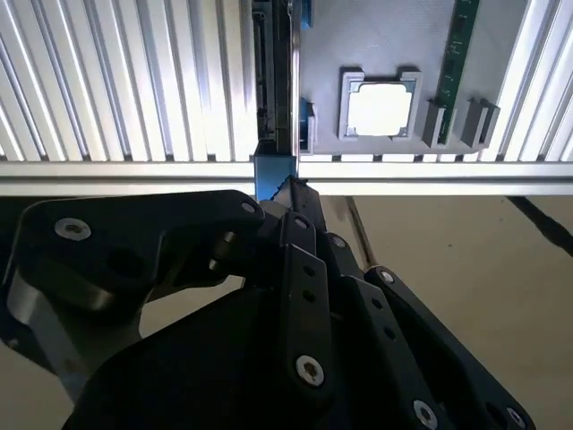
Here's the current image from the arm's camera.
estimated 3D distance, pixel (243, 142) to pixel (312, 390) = 30.0 centimetres
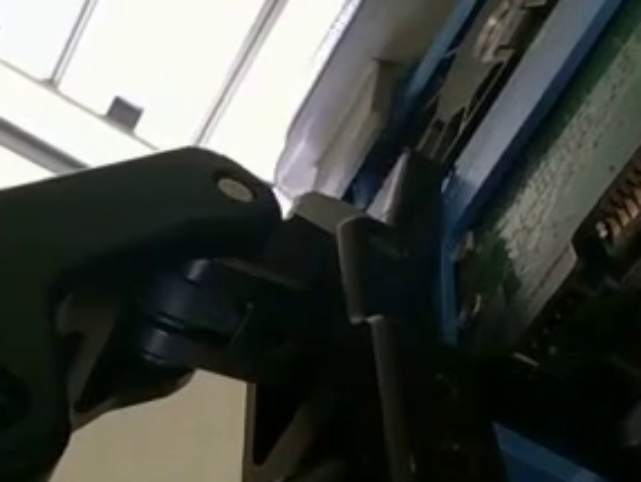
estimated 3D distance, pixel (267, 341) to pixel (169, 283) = 1.5 centimetres
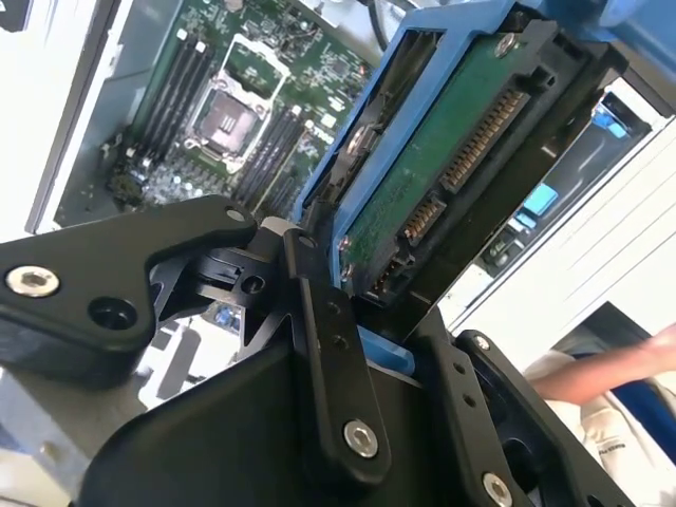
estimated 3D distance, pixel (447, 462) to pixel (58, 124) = 39.4 centimetres
